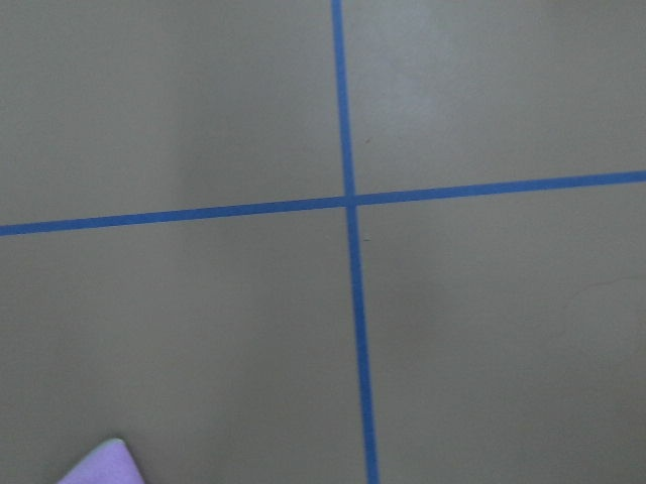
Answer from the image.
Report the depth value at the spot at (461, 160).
The depth is 417 millimetres.

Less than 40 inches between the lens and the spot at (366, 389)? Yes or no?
Yes

